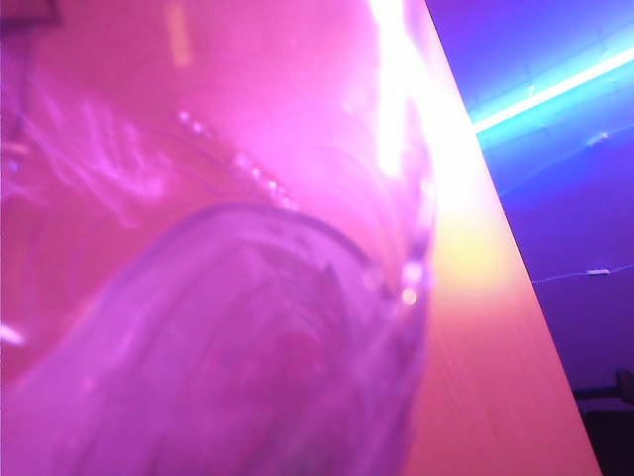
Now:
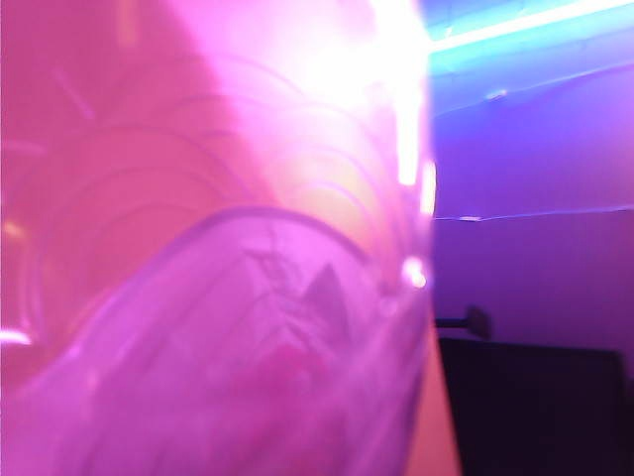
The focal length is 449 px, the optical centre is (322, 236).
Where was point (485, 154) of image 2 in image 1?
[600, 200]
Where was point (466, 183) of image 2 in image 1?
[585, 235]
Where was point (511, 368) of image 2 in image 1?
out of view
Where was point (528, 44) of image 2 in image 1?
[621, 83]
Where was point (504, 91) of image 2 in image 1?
[607, 134]
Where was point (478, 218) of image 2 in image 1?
[608, 270]
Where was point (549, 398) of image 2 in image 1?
out of view
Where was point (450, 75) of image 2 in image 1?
[542, 130]
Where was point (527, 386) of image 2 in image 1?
out of view
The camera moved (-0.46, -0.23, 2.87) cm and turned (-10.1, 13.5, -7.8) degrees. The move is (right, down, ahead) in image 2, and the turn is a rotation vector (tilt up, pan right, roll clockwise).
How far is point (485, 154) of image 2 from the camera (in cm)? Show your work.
Match in image 1: (600, 200)
Lens distortion: small
Without the rotation = (600, 200) rotated by (10.1, -13.5, 7.8) degrees = (482, 155)
Shift in x = 482 - 485 = -3 px, too small to triangulate
Depth ~ 157.2 cm
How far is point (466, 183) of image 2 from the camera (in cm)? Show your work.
Match in image 1: (585, 235)
Lens distortion: small
Without the rotation = (585, 235) rotated by (10.1, -13.5, 7.8) degrees = (463, 185)
Shift in x = 463 - 466 = -3 px, too small to triangulate
Depth ~ 162.4 cm
